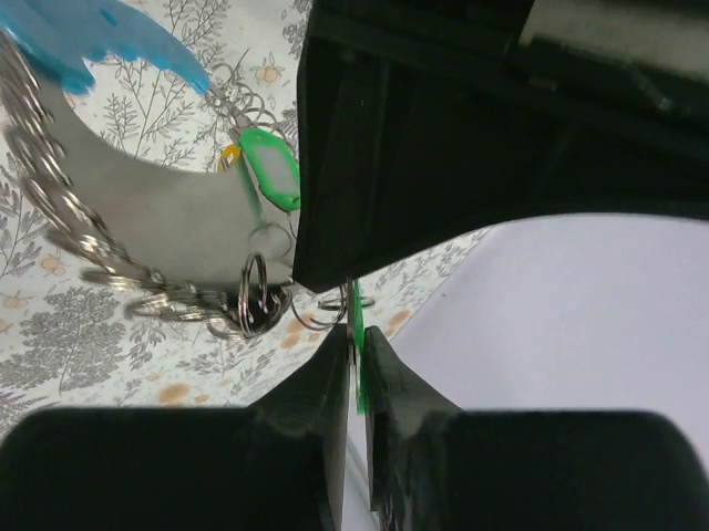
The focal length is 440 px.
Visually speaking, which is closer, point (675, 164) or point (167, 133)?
point (675, 164)

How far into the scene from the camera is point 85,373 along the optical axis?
43.9 cm

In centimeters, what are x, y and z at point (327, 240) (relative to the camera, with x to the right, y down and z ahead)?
(-0.9, -0.9, 13.2)

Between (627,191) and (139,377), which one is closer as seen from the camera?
(627,191)

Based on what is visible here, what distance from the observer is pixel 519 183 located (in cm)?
9.1

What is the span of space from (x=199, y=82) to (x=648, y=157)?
284mm

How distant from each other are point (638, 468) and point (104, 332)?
463mm

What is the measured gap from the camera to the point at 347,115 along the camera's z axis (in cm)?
11.3

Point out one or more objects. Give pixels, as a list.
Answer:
- curved grey fob (145, 210)

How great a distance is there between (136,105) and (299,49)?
0.116m

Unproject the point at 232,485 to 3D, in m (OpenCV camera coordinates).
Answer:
(-0.009, 0.015, 0.031)

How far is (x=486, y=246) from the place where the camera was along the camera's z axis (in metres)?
0.684

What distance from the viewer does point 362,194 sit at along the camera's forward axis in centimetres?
11.9

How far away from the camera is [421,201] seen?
0.108m

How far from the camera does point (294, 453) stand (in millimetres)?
49

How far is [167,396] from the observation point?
1.792 feet

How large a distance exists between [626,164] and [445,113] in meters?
0.039

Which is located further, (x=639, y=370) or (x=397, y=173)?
(x=639, y=370)
